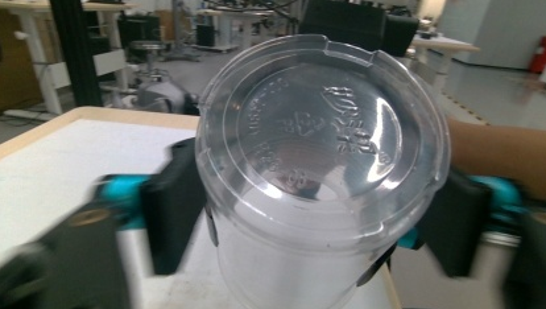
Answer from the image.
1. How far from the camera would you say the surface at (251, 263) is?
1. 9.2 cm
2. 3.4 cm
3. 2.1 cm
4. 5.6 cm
1. 9.2 cm
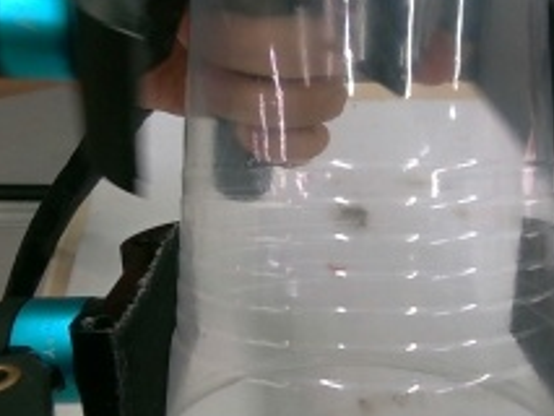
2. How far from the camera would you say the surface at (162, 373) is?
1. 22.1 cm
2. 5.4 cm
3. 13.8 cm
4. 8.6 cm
4. 8.6 cm
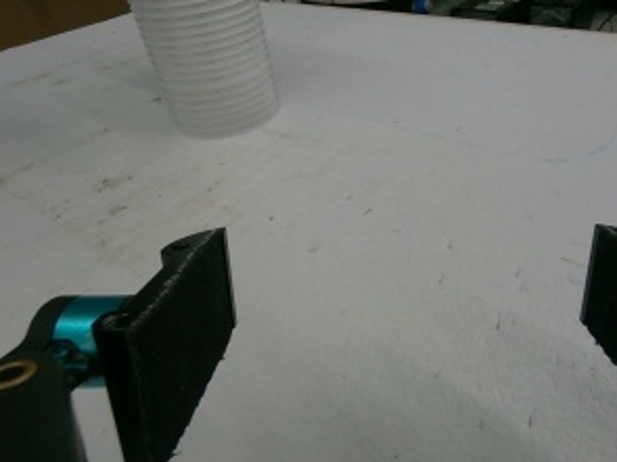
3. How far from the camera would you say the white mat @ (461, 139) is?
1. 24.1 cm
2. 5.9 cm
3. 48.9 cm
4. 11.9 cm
1. 24.1 cm
